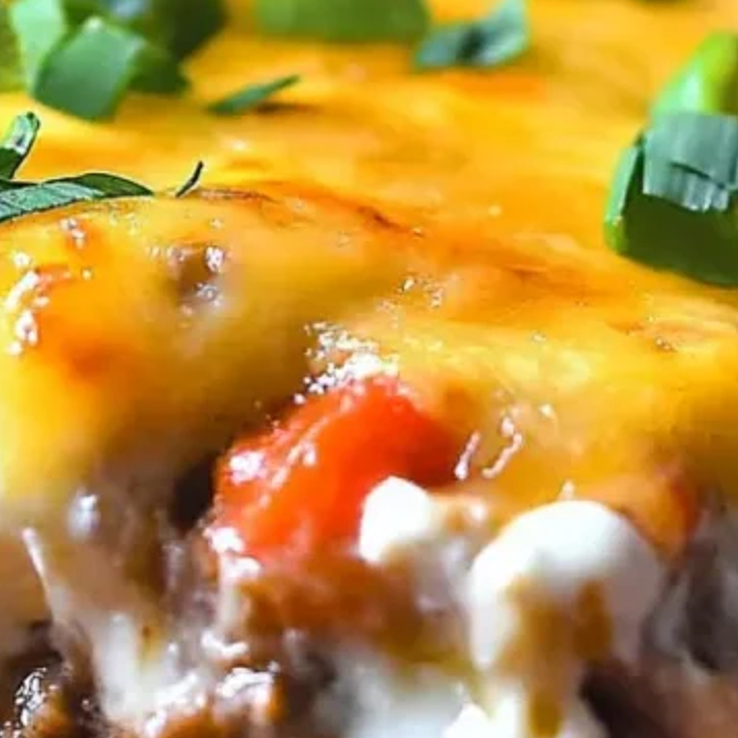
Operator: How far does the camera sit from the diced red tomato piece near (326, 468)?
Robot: 0.168 m
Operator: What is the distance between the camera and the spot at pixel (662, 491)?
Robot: 0.164 m
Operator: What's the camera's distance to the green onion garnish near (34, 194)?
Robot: 0.179 m
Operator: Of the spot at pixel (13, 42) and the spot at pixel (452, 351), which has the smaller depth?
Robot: The spot at pixel (452, 351)
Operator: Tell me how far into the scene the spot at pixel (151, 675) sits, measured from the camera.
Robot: 0.173 m
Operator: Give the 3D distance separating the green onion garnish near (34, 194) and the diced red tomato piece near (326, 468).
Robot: 0.023 m
